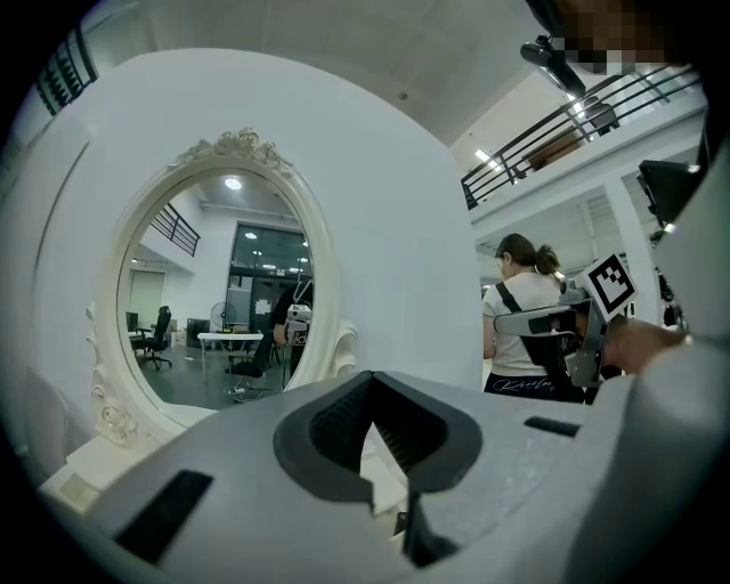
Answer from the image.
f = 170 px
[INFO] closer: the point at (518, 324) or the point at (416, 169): point at (518, 324)
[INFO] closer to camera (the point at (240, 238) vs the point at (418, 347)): point at (240, 238)
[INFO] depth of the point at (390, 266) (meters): 0.45
